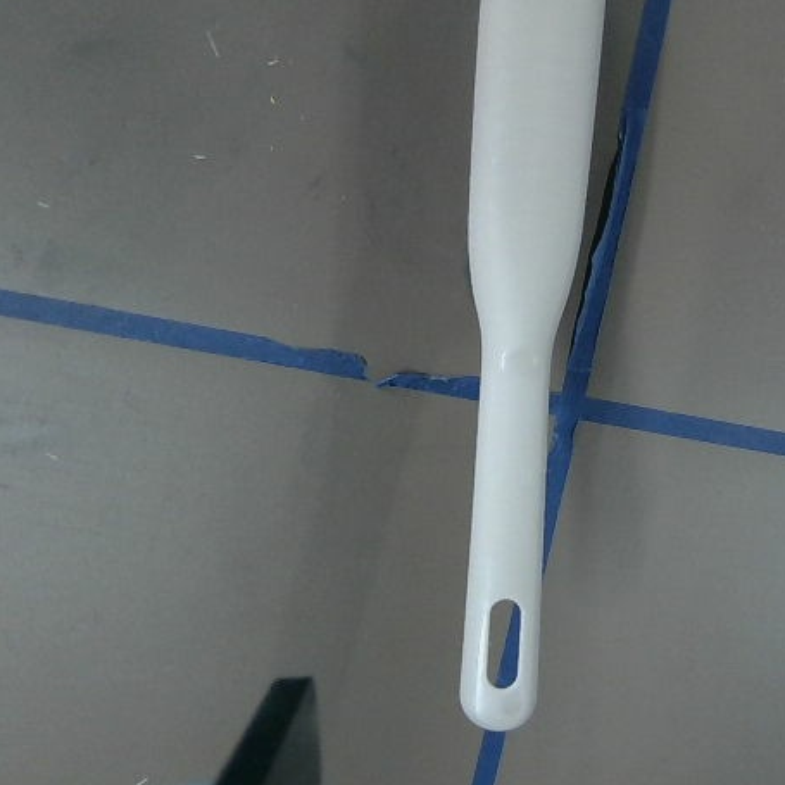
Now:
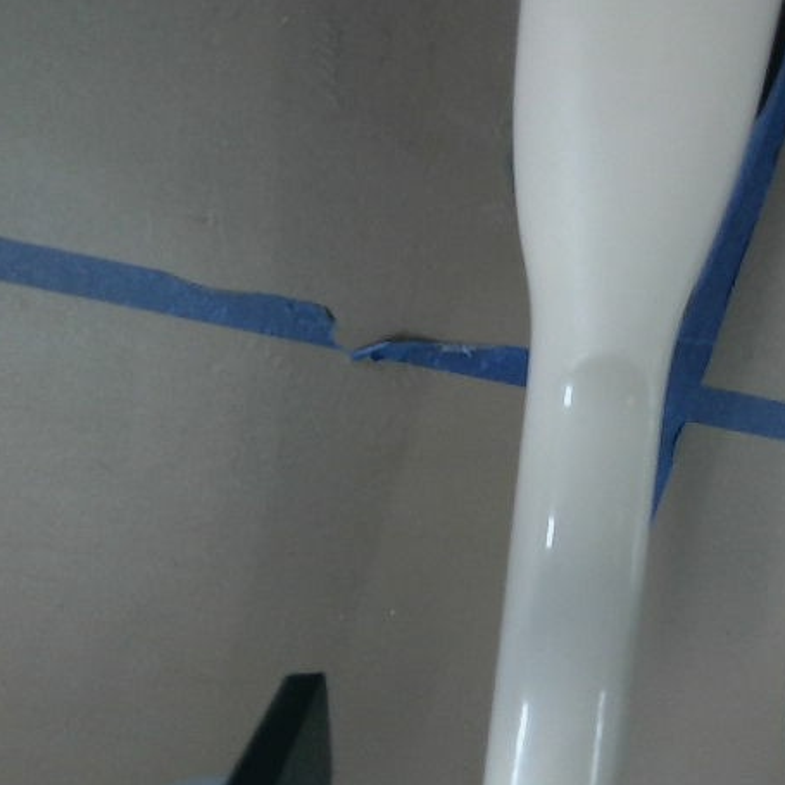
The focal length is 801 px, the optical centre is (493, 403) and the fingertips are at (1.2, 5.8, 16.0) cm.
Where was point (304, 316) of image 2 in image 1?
[348, 361]
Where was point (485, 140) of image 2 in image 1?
[452, 258]
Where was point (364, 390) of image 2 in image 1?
[384, 406]
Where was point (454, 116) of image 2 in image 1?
[435, 246]
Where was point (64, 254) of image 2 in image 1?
[209, 328]
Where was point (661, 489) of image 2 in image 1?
[567, 464]
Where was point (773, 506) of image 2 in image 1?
[637, 474]
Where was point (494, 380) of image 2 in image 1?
[461, 397]
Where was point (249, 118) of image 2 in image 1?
[321, 250]
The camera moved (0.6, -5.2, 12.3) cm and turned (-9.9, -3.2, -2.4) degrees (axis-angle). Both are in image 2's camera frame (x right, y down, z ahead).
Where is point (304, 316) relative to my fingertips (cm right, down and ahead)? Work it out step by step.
Same point in image 1: (348, 361)
Lens distortion: small
With the camera's turn undone = (348, 361) rotated by (9.9, 3.2, 2.4) degrees = (396, 215)
Shift in y = 215 − 316 = -101 px
Pixels from centre = 215 − 403 = -188 px
Depth = (focal length × move down − pixels from centre × move ahead) ÷ shift = (801 × (-5.2) − (-188) × 12.3) ÷ (-101) = (-4165.2 − (-2312.4)) ÷ (-101) = -1852.8 ÷ (-101) = 18.3 cm
Right of the camera = (x − centre x) × depth ÷ focal length = (304 − 493) × 18.3 ÷ 801 = -4.3 cm
Down from the camera = (y − centre y) × depth ÷ focal length = (316 − 403) × 18.3 ÷ 801 = -2.0 cm
Offset = (right, down, depth) − fingertips = (-4.3, -2.0, 18.3) − (1.2, 5.8, 16.0) = (-5.5, -7.8, 2.3) cm
Between the fingers? no
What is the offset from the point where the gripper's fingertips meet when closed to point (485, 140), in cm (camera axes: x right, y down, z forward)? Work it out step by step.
Same point in image 1: (452, 258)
Lens distortion: small, but the point shifts too little to triangulate reliably
Estimated depth ≈ 17.0 cm
Right of the camera = (x − centre x) × depth ÷ focal length = (485 − 493) × 17.0 ÷ 801 = -0.2 cm
Down from the camera = (y − centre y) × depth ÷ focal length = (140 − 403) × 17.0 ÷ 801 = -5.6 cm
Offset = (right, down, depth) − fingertips = (-0.2, -5.6, 17.0) − (1.2, 5.8, 16.0) = (-1.4, -11.4, 1.0) cm
Between the fingers? no
